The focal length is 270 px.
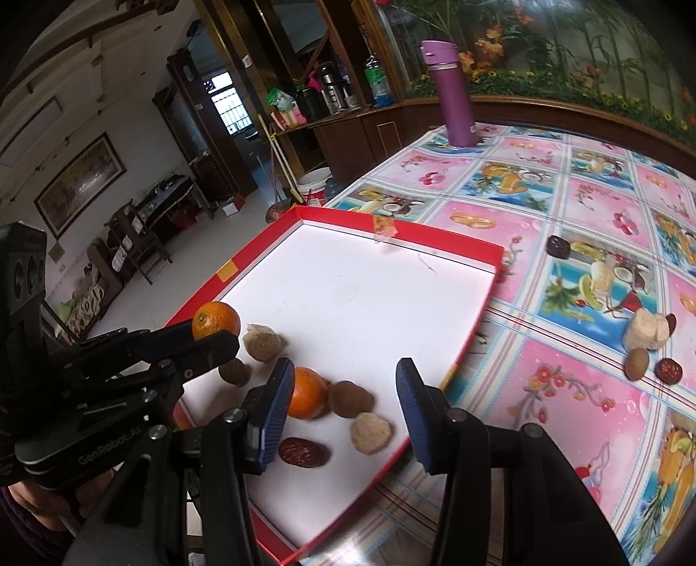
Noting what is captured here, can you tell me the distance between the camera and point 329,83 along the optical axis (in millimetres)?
1365

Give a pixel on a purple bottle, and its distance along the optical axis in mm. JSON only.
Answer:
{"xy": [450, 93], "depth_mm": 354}

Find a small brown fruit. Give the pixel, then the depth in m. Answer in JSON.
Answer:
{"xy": [235, 373], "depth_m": 0.192}

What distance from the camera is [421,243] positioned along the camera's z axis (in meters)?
0.242

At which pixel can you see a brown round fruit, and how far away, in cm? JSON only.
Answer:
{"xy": [350, 398], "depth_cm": 14.9}

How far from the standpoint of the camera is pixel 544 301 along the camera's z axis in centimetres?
16.8

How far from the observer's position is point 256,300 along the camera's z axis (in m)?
0.270

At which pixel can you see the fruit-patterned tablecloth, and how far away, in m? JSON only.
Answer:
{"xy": [565, 208], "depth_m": 0.223}

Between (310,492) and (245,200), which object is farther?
(245,200)

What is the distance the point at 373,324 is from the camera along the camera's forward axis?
20.6 centimetres

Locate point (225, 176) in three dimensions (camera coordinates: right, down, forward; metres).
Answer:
(-1.647, -1.633, 3.211)

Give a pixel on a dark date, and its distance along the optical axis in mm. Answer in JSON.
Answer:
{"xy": [558, 246], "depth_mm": 180}

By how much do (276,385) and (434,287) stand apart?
0.525ft

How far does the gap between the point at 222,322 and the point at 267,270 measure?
0.162 meters

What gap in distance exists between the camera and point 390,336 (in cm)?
19.3

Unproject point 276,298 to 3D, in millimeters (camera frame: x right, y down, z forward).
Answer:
(-68, 3, 262)

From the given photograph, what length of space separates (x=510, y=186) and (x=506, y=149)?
6.39 inches

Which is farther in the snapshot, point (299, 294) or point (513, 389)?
point (299, 294)

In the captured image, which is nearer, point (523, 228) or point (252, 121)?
point (523, 228)

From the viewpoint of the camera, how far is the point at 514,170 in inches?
12.13

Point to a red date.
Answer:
(668, 370)

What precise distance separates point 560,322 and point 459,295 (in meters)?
0.087

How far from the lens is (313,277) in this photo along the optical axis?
0.267m
